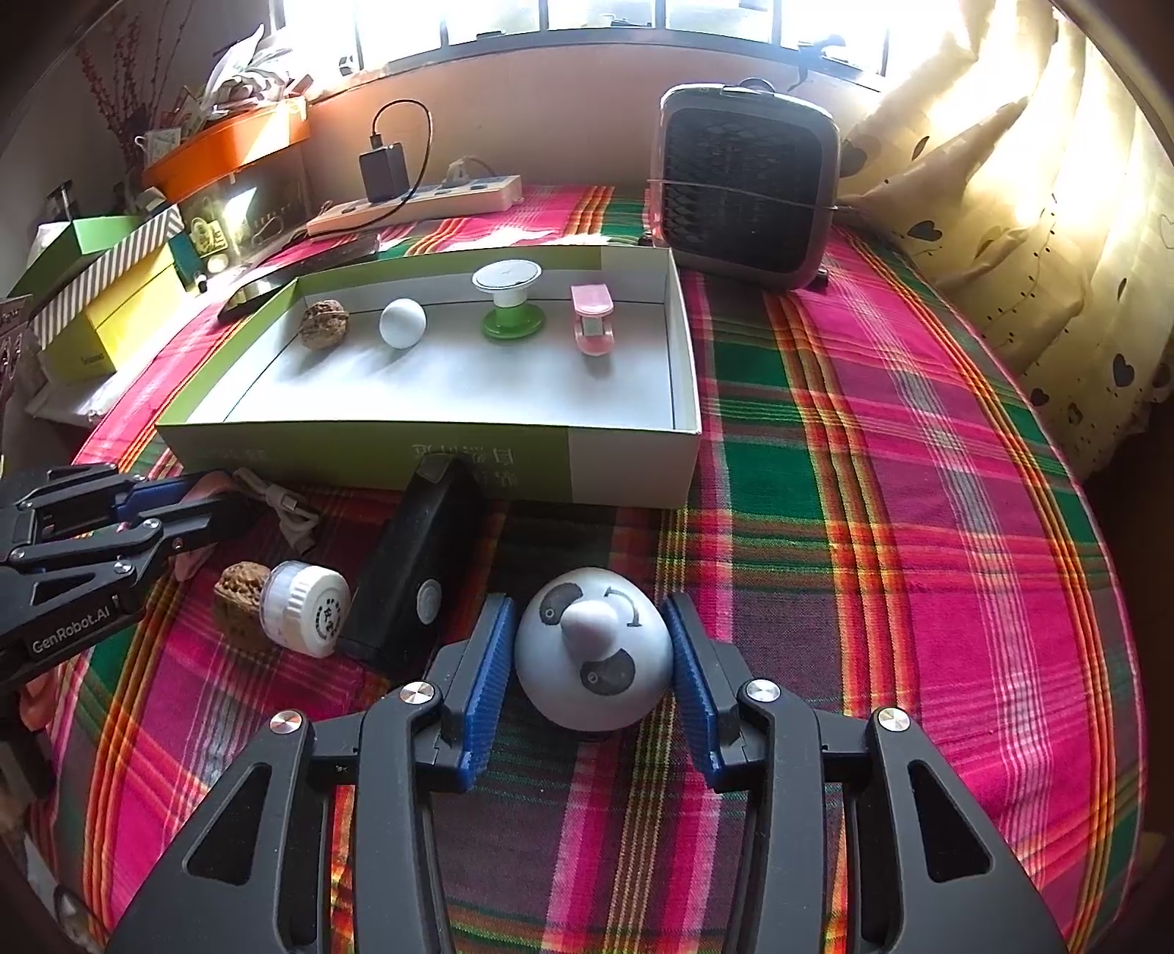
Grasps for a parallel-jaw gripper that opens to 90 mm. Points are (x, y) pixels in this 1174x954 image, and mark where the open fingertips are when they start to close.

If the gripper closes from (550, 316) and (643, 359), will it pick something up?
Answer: No

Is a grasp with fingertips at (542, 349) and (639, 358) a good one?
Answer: Yes

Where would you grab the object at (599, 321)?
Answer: [[552, 337], [633, 334]]

